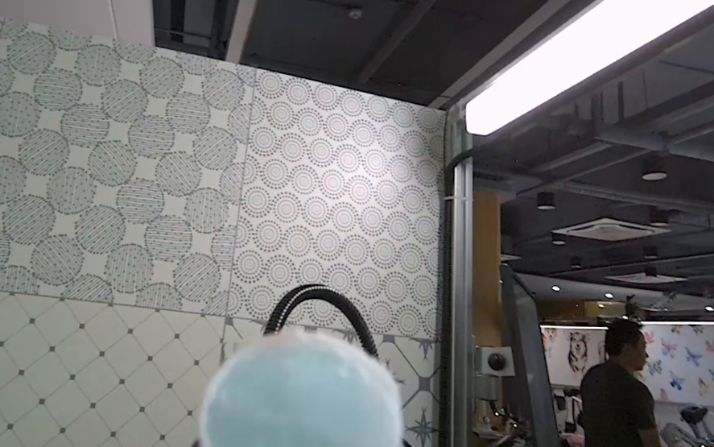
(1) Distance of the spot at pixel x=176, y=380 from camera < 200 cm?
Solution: Yes.
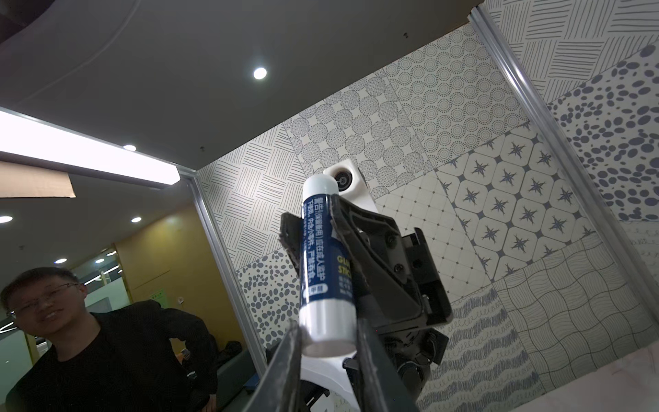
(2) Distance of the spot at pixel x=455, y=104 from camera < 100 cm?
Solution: Yes.
